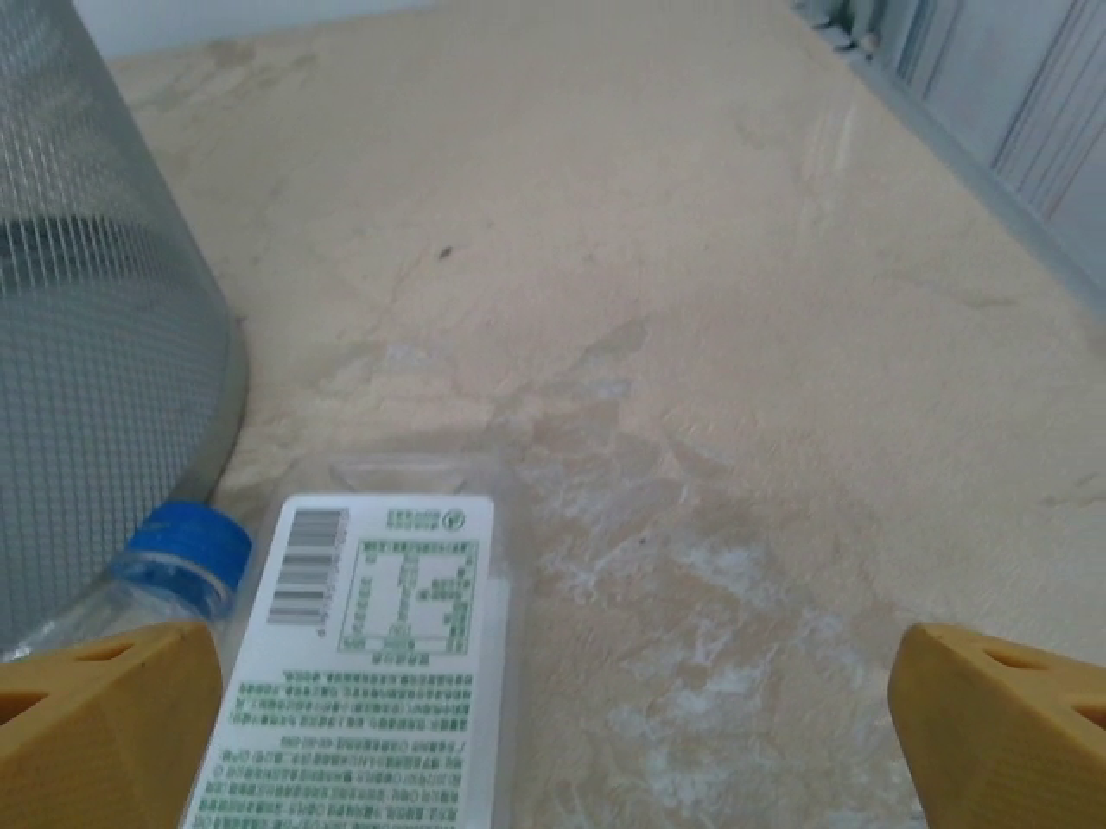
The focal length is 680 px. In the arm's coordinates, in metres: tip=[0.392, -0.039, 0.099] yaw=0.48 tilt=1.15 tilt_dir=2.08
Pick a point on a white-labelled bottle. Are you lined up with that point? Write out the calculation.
White-labelled bottle: at (372, 676)
Going straight down, the gripper lands at: (579, 782)
Offset right in the picture ≈ -0.040 m
Offset up in the picture ≈ 0.012 m
Picture right, in the arm's axes = (cos(yaw), sin(yaw)) = (cos(0.48), sin(0.48)) = (0.887, 0.462)
Picture up, in the arm's axes = (-sin(yaw), cos(yaw)) = (-0.462, 0.887)
Move = offset right × picture right + offset up × picture up = -0.040 × (0.887, 0.462) + 0.012 × (-0.462, 0.887) = (-0.041, -0.008) m
Target = tip + move = (0.392, -0.039) + (-0.041, -0.008) = (0.351, -0.047) m
Distance to move = √((-0.041)² + (-0.008)²) = 0.042 m
Lined up (within 0.02 m)? 0.042 ≥ 0.02, so no
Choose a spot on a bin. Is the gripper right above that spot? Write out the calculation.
Bin: at (87, 346)
Going straight down, the gripper lands at: (579, 782)
Offset right in the picture ≈ -0.116 m
Offset up in the picture ≈ 0.082 m
Picture right, in the arm's axes = (cos(yaw), sin(yaw)) = (cos(0.48), sin(0.48)) = (0.887, 0.462)
Picture up, in the arm's axes = (-sin(yaw), cos(yaw)) = (-0.462, 0.887)
Move = offset right × picture right + offset up × picture up = -0.116 × (0.887, 0.462) + 0.082 × (-0.462, 0.887) = (-0.141, 0.019) m
Target = tip + move = (0.392, -0.039) + (-0.141, 0.019) = (0.251, -0.020) m
Distance to move = √((-0.141)² + 0.019²) = 0.142 m
Lined up (within 0.02 m)? 0.142 ≥ 0.02, so no
